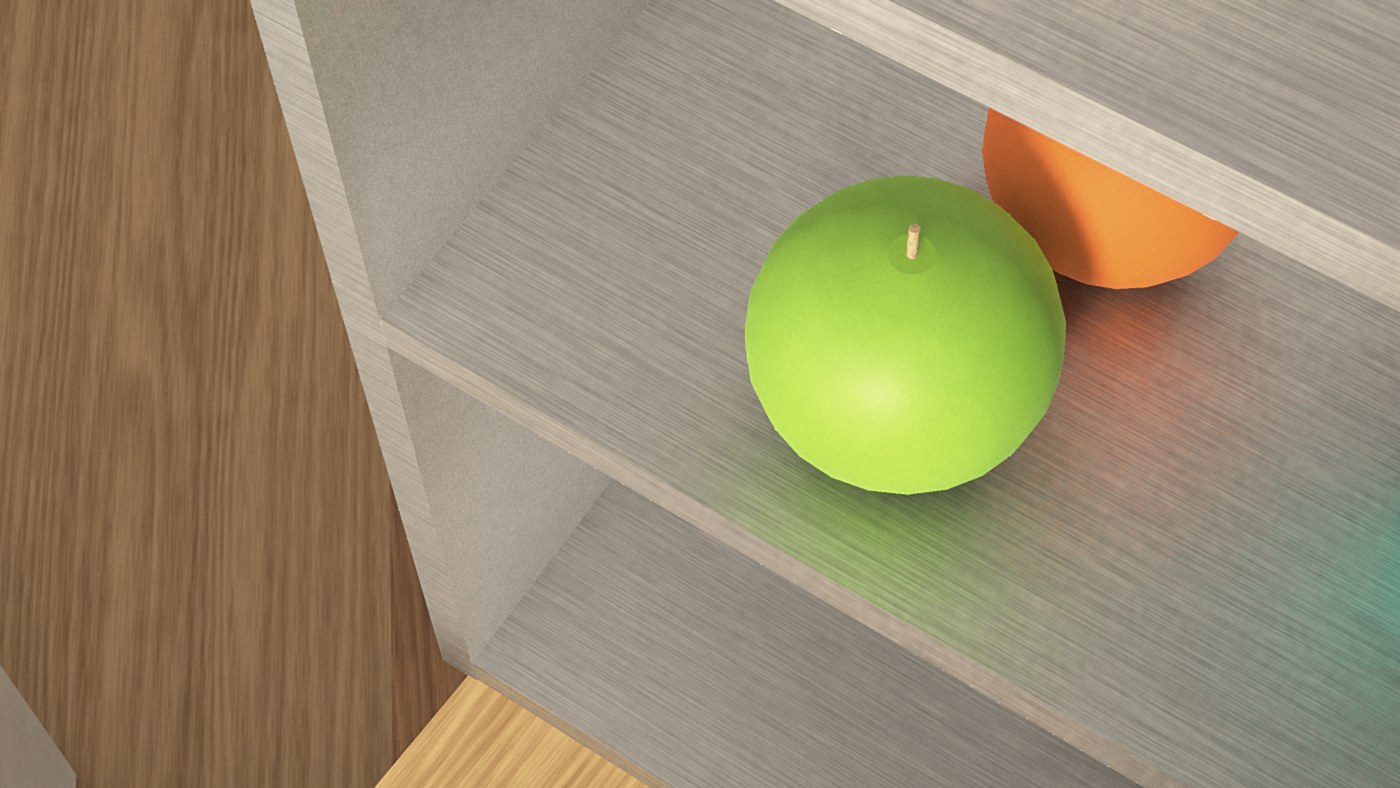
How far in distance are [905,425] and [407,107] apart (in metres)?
0.141

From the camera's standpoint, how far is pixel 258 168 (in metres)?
2.001

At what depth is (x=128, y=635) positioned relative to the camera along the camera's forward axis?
1.788 meters

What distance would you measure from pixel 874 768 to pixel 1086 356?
0.222 meters

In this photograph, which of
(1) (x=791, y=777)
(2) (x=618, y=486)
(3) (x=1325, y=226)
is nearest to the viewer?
(3) (x=1325, y=226)

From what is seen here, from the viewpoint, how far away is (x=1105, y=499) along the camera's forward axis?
0.573 metres

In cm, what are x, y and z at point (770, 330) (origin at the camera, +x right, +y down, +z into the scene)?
(1.6, -1.4, 53.9)

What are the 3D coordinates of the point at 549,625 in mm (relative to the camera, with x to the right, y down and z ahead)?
(-50, 77, 797)

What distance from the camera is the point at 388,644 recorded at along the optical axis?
177.9cm

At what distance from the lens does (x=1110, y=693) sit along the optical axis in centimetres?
54.8

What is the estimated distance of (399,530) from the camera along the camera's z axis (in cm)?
83.2

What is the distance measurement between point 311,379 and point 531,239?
1.309 metres

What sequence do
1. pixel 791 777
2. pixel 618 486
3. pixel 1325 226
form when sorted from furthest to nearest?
pixel 618 486, pixel 791 777, pixel 1325 226

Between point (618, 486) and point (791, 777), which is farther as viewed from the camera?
point (618, 486)

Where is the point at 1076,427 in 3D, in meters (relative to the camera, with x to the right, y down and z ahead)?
(0.092, 0.008, 0.583)

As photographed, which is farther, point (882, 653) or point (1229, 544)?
point (882, 653)

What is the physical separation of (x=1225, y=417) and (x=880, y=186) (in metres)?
0.110

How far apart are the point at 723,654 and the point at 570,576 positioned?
5.9 centimetres

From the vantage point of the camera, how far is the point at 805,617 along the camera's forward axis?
79.6cm

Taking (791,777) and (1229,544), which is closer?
(1229,544)

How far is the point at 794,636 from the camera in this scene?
79.3cm

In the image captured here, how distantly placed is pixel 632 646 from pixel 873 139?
0.766ft

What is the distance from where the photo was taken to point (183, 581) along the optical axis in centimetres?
180.9
